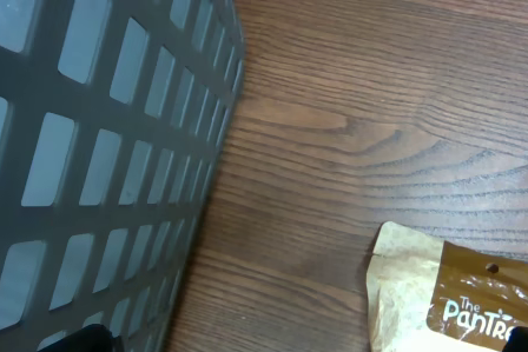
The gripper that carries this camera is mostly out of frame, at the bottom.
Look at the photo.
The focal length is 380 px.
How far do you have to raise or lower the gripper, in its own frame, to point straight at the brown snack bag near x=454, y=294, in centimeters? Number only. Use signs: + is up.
-8.1
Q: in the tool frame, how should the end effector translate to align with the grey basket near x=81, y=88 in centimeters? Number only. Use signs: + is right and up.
-6.3, 5.6
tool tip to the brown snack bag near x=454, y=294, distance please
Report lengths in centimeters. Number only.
17.7
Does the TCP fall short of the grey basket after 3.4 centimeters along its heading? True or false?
True.
